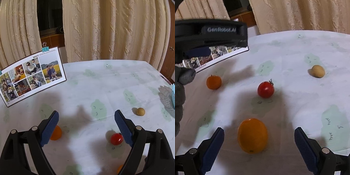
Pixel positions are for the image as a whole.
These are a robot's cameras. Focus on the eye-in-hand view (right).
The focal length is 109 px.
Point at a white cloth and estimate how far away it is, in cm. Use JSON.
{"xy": [321, 97], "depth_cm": 15.4}
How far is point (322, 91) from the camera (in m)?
0.162
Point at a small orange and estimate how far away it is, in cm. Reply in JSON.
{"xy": [213, 82], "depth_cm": 24.3}
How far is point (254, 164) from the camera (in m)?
0.116
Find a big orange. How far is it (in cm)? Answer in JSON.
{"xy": [252, 135], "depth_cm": 11.3}
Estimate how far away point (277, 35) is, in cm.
40.1
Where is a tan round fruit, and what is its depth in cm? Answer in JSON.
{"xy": [317, 71], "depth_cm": 17.7}
